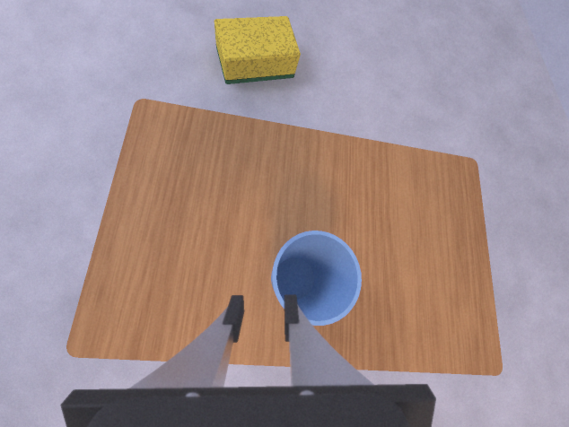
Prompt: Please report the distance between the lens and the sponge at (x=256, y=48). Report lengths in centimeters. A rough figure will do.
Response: Maybe 29 cm.

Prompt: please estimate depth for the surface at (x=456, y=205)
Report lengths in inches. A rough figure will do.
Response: The surface at (x=456, y=205) sits about 13 in away.

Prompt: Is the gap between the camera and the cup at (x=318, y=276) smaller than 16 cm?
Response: nope

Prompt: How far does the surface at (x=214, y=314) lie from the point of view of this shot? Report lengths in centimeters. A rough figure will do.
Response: Maybe 25 cm.

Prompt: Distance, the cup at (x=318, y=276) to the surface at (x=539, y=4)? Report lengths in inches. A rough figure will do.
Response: Looks like 103 in.

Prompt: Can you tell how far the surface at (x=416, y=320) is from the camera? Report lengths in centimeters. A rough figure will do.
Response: I'd say 28 cm.

